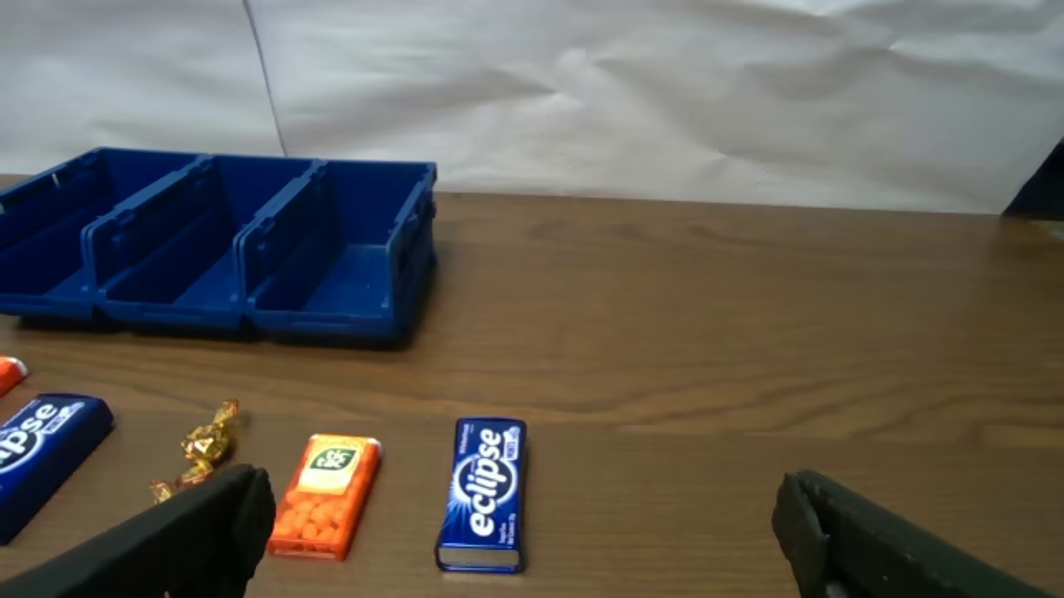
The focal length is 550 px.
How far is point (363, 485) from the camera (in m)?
0.274
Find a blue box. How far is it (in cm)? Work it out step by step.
Location: (477, 545)
Opposite edges: (450, 494), (523, 495)
Size in the image = sqrt((523 - 450)**2 + (495 - 494)**2) = 73 px
True size ~ 3.5 cm
Distance from the camera = focal length * true size / size in the image = 550 * 3.5 / 73 = 26.4 cm
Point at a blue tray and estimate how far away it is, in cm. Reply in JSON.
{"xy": [160, 240], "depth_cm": 40.0}
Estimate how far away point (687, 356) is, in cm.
38.5
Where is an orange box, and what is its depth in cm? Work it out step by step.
Location: (330, 484)
Opposite edges: (303, 556), (346, 438)
Size in the image = sqrt((346 - 303)**2 + (556 - 438)**2) = 126 px
True size ~ 6.0 cm
Distance from the camera = focal length * true size / size in the image = 550 * 6.0 / 126 = 26.2 cm
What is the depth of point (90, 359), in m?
0.363
